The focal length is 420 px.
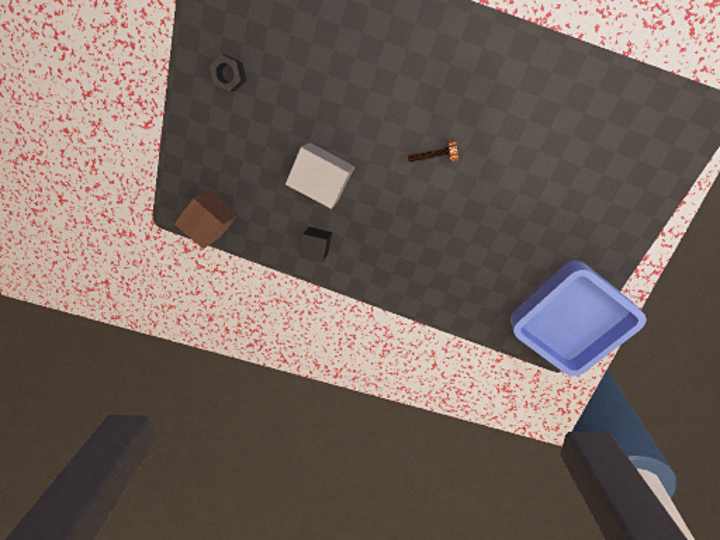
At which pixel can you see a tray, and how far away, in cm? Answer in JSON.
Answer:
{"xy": [575, 319], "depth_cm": 42.0}

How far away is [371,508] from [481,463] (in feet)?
1.419

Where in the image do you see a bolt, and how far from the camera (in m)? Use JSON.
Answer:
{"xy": [436, 153], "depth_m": 0.369}

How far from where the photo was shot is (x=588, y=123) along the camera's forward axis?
353mm

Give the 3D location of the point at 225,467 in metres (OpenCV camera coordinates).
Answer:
(-0.474, 0.697, 1.488)

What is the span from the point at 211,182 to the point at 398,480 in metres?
1.267

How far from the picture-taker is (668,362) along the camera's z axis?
3.531ft

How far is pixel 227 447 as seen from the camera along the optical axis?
4.747ft

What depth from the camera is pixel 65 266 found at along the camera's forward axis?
1.620 feet

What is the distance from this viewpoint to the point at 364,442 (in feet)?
4.400

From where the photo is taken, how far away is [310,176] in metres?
0.373

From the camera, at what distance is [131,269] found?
481 millimetres

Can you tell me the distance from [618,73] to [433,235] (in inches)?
7.73

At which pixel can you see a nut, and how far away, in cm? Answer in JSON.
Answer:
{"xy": [218, 72], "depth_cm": 37.3}

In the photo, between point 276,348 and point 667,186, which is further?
point 276,348

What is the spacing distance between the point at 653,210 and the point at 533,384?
21.1cm

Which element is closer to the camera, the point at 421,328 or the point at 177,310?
the point at 421,328

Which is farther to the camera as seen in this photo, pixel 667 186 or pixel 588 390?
pixel 588 390

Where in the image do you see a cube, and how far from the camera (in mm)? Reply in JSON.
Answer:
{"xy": [315, 243], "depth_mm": 407}

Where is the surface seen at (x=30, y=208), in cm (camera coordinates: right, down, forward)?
(-36.7, -6.8, 47.0)

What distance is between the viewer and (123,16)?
0.375 m

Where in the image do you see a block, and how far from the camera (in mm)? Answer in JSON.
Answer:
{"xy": [319, 175], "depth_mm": 371}
